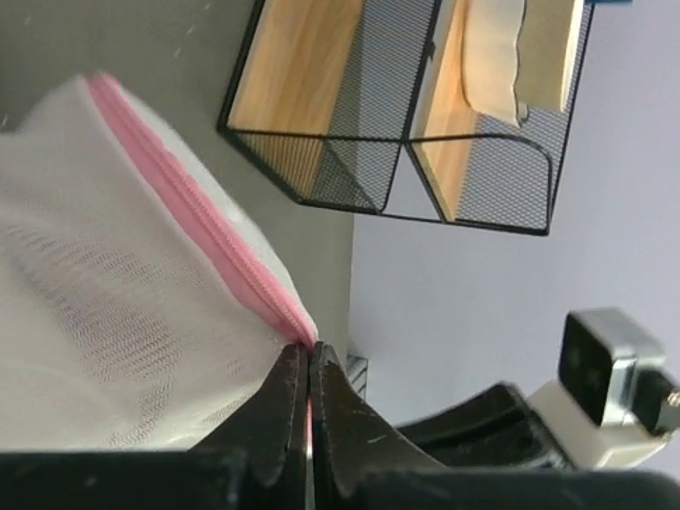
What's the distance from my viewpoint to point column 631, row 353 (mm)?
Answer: 229 millimetres, roughly.
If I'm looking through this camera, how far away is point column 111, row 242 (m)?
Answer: It's about 0.156 metres away.
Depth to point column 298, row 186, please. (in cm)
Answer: 54.0 centimetres from the camera.
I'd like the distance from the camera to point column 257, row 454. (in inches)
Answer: About 2.9 inches from the camera.
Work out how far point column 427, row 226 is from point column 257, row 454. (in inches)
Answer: About 27.6 inches, straight-line.
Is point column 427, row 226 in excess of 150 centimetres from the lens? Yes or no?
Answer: no
